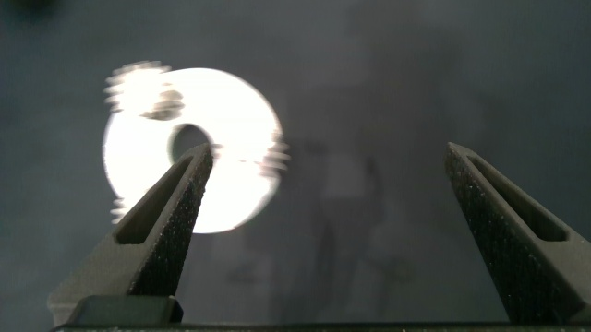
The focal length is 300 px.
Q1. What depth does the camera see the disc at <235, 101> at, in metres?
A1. 0.243 metres.

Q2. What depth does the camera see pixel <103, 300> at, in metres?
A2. 0.062 metres.

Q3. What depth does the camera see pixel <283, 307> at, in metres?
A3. 0.266 metres.

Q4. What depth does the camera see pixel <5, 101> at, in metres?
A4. 0.255 metres.

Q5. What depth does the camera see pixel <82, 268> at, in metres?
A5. 0.069 metres.

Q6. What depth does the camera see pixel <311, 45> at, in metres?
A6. 0.250 metres.

